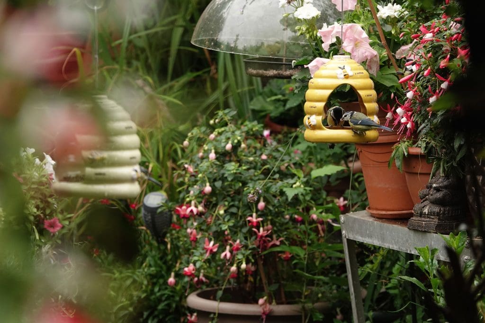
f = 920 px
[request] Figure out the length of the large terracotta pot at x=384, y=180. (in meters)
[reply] The longest measurement of the large terracotta pot at x=384, y=180 is around 0.23 meters.
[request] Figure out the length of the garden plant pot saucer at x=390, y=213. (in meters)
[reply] The longest measurement of the garden plant pot saucer at x=390, y=213 is around 0.12 meters.
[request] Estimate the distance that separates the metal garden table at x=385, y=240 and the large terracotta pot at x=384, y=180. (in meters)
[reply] The metal garden table at x=385, y=240 and the large terracotta pot at x=384, y=180 sit about 0.17 meters from each other.
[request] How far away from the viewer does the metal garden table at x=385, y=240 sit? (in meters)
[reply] Along the camera's viewing axis, the metal garden table at x=385, y=240 is 2.34 meters out.
